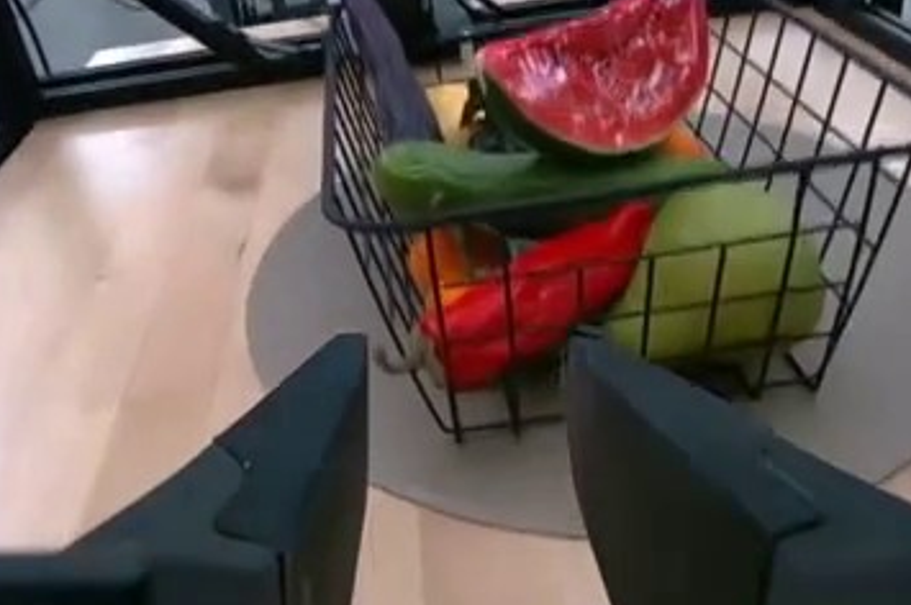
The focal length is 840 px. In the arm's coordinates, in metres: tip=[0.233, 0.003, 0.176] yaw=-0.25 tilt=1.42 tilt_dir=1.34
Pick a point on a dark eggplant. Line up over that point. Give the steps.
Dark eggplant: at (383, 75)
Where the gripper would land: below the image
Gap right in the image ≈ -0.032 m
Gap up in the image ≈ 0.382 m
Image right, in the arm's axes = (cos(yaw), sin(yaw)) = (cos(-0.25), sin(-0.25)) = (0.969, -0.247)
Image up, in the arm's axes = (-sin(yaw), cos(yaw)) = (0.247, 0.969)
Move = gap right * image right + gap up * image up = -0.032 * (0.969, -0.247) + 0.382 * (0.247, 0.969) = (0.063, 0.378) m
New position = tip + move = (0.233, 0.003) + (0.063, 0.378) = (0.296, 0.381) m
Distance to move = sqrt(0.063^2 + 0.378^2) = 0.383 m
Lined up already (within 0.02 m)? 0.383 >= 0.02, so no
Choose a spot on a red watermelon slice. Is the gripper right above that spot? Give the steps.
Red watermelon slice: at (612, 62)
Where the gripper would land: below the image
Gap right in the image ≈ 0.080 m
Gap up in the image ≈ 0.292 m
Image right, in the arm's axes = (cos(yaw), sin(yaw)) = (cos(-0.25), sin(-0.25)) = (0.969, -0.247)
Image up, in the arm's axes = (-sin(yaw), cos(yaw)) = (0.247, 0.969)
Move = gap right * image right + gap up * image up = 0.080 * (0.969, -0.247) + 0.292 * (0.247, 0.969) = (0.150, 0.263) m
New position = tip + move = (0.233, 0.003) + (0.150, 0.263) = (0.383, 0.266) m
Distance to move = sqrt(0.150^2 + 0.263^2) = 0.303 m
Lined up (within 0.02 m)? 0.303 >= 0.02, so no
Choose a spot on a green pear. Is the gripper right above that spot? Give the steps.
Green pear: at (727, 273)
Where the gripper would land: below the image
Gap right in the image ≈ 0.104 m
Gap up in the image ≈ 0.198 m
Image right, in the arm's axes = (cos(yaw), sin(yaw)) = (cos(-0.25), sin(-0.25)) = (0.969, -0.247)
Image up, in the arm's axes = (-sin(yaw), cos(yaw)) = (0.247, 0.969)
Move = gap right * image right + gap up * image up = 0.104 * (0.969, -0.247) + 0.198 * (0.247, 0.969) = (0.150, 0.166) m
New position = tip + move = (0.233, 0.003) + (0.150, 0.166) = (0.383, 0.169) m
Distance to move = sqrt(0.150^2 + 0.166^2) = 0.224 m
Lined up (within 0.02 m)? 0.224 >= 0.02, so no
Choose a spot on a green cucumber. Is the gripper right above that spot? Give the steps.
Green cucumber: at (509, 178)
Where the gripper would land: below the image
Gap right in the image ≈ 0.026 m
Gap up in the image ≈ 0.268 m
Image right, in the arm's axes = (cos(yaw), sin(yaw)) = (cos(-0.25), sin(-0.25)) = (0.969, -0.247)
Image up, in the arm's axes = (-sin(yaw), cos(yaw)) = (0.247, 0.969)
Move = gap right * image right + gap up * image up = 0.026 * (0.969, -0.247) + 0.268 * (0.247, 0.969) = (0.091, 0.253) m
New position = tip + move = (0.233, 0.003) + (0.091, 0.253) = (0.324, 0.256) m
Distance to move = sqrt(0.091^2 + 0.253^2) = 0.269 m
Lined up (within 0.02 m)? 0.269 >= 0.02, so no
